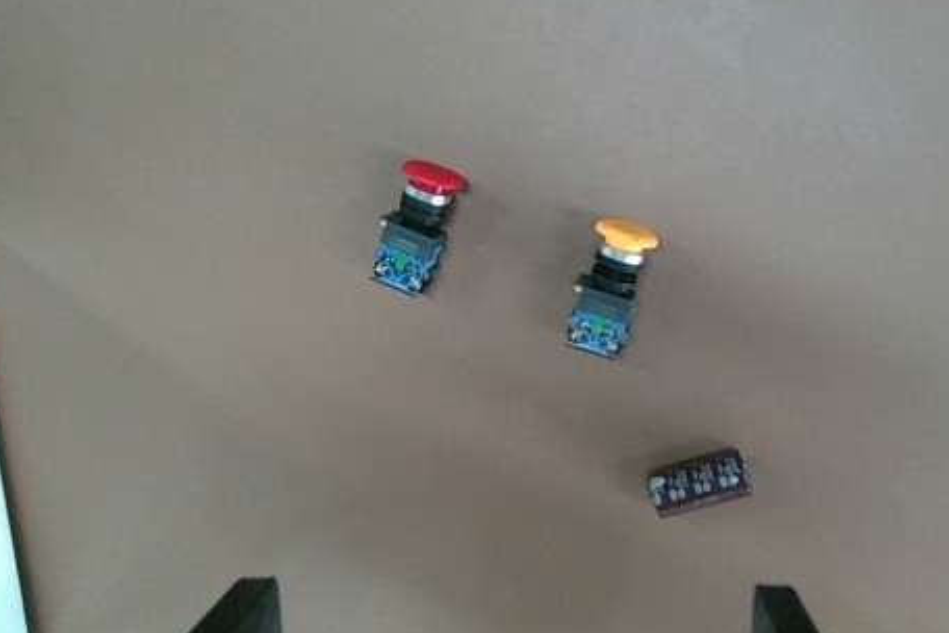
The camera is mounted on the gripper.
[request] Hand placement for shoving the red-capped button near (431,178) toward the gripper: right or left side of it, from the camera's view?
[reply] left
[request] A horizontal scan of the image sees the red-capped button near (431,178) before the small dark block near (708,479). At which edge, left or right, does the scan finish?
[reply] right
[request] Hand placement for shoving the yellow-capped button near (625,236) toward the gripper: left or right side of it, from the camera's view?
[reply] right
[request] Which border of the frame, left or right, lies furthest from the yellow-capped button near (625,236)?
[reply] left
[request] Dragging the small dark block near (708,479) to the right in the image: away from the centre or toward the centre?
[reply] away from the centre
